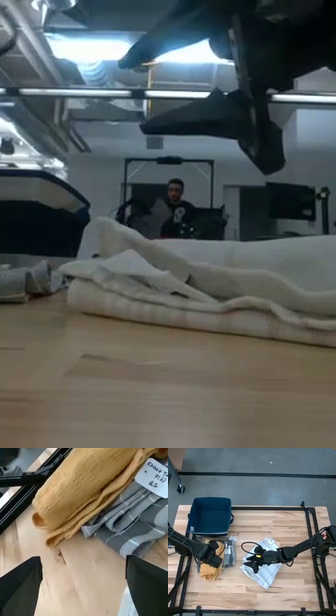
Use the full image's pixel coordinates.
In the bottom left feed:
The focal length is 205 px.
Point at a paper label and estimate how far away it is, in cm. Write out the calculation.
Location: (157, 478)
Opposite edges: (151, 491), (165, 466)
Apparent size = sqrt((165 - 151)**2 + (491 - 466)**2) = 29 px
True size ~ 3.5 cm
Depth = focal length * true size / apparent size = 205 * 3.5 / 29 = 24.7 cm
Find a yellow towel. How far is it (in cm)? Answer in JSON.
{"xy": [104, 462], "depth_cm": 27.8}
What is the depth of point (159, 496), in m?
0.251
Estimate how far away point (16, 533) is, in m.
0.479
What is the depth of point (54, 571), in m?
0.334
